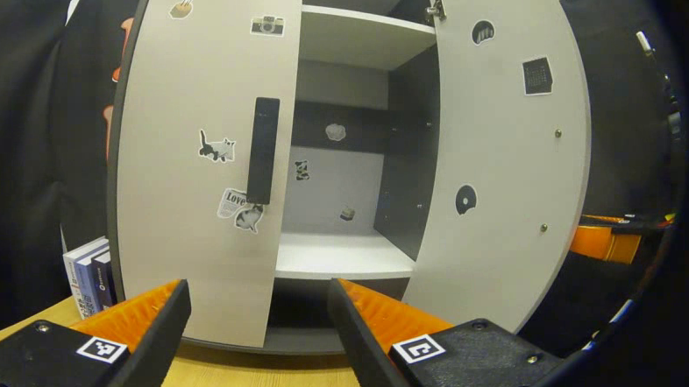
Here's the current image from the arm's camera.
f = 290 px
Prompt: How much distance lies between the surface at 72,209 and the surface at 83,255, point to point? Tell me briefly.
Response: About 70.2 cm, straight-line.

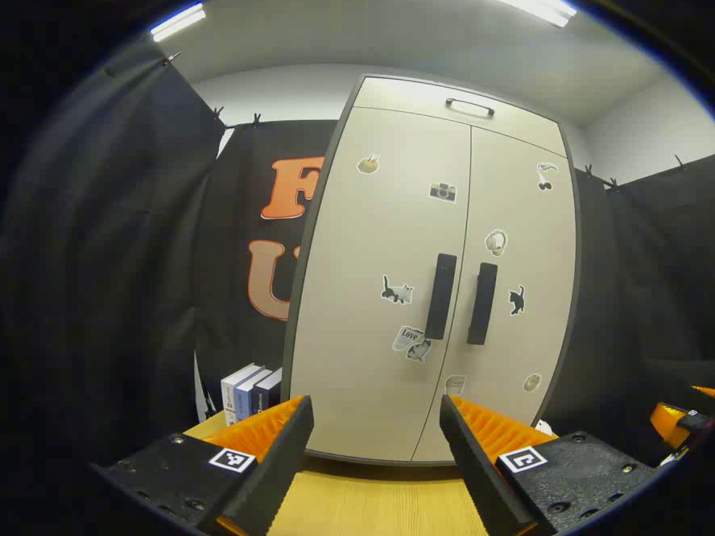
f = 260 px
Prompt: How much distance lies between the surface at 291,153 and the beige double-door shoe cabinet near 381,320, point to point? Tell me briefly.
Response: About 102.2 cm, straight-line.

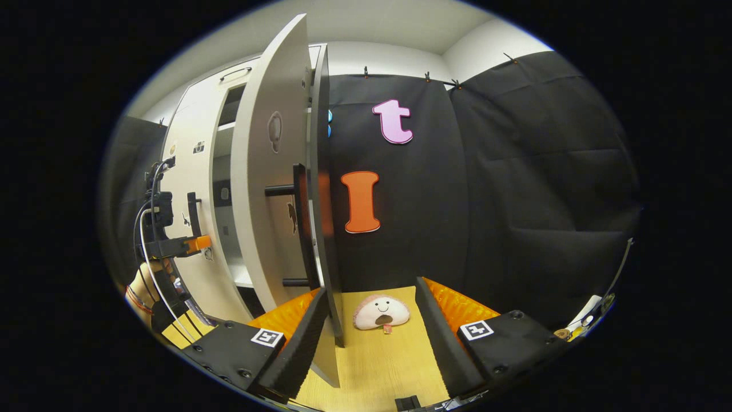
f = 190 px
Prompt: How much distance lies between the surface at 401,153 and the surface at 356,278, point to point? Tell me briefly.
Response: About 55.7 cm, straight-line.

